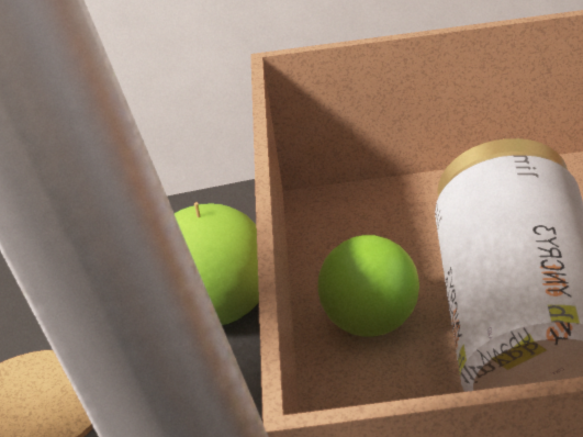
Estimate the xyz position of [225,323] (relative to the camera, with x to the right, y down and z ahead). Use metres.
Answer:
(-0.044, 0.069, 0.717)

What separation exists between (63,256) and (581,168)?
0.585 metres

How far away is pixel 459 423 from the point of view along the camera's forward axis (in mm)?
475

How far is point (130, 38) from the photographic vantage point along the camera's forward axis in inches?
44.59

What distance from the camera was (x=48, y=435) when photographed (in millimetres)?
659

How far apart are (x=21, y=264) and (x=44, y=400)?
367 millimetres

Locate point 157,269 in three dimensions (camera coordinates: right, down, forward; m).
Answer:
(-0.043, 0.016, 0.349)

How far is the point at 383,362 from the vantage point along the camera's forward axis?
0.677m

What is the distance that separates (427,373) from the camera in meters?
0.663

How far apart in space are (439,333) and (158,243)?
0.378 metres

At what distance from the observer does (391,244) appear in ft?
2.229

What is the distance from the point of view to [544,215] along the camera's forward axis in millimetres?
606

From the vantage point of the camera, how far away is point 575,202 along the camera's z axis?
24.76 inches

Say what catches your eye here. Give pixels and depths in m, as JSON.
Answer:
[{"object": "jar", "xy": [523, 269], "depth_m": 0.581}, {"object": "coaster", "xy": [18, 413], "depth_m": 0.680}]
